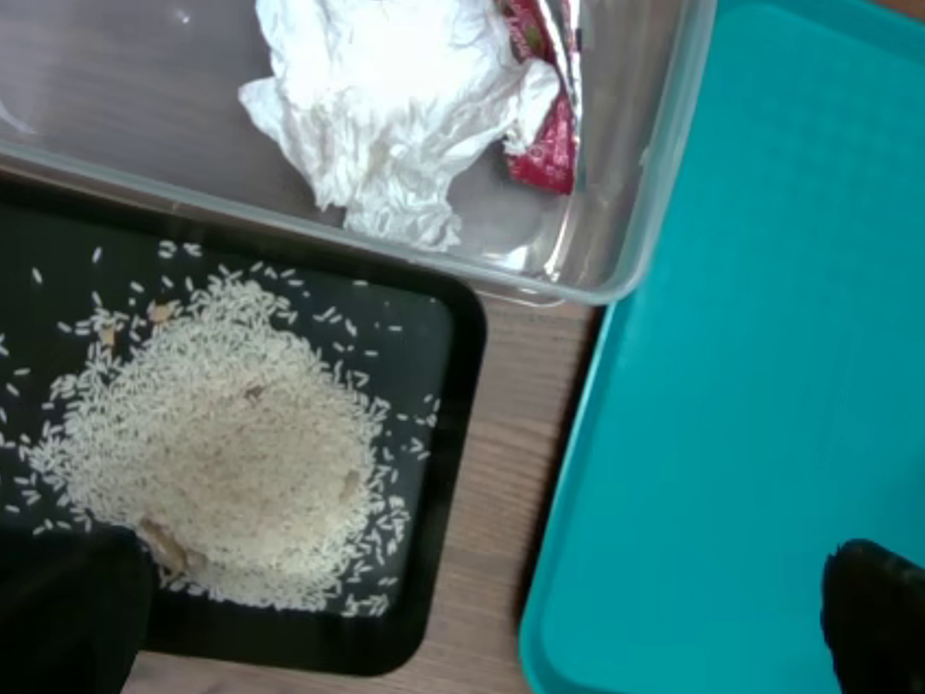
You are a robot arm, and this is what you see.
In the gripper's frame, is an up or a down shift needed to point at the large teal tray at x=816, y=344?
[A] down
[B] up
[A] down
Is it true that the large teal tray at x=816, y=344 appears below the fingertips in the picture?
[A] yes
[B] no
[B] no
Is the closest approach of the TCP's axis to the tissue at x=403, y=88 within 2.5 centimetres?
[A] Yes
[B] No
[B] No
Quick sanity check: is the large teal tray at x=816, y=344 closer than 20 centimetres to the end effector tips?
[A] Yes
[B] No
[B] No
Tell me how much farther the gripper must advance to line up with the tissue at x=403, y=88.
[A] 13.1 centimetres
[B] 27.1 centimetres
[B] 27.1 centimetres
